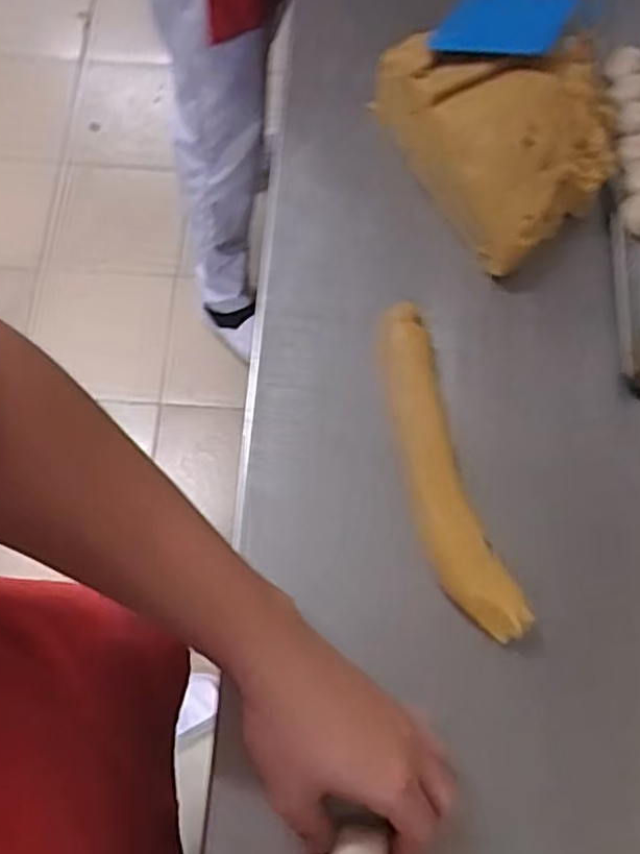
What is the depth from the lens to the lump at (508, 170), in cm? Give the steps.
Opposite edges: (493, 59), (493, 279)
Actual span across the view ≈ 17.1 cm
Span in the image = 279 - 59 = 220 px
Focal length ≈ 710 px
Distance = focal length × actual span / span in the image = 710 × 17.1 / 220 = 55.2 cm
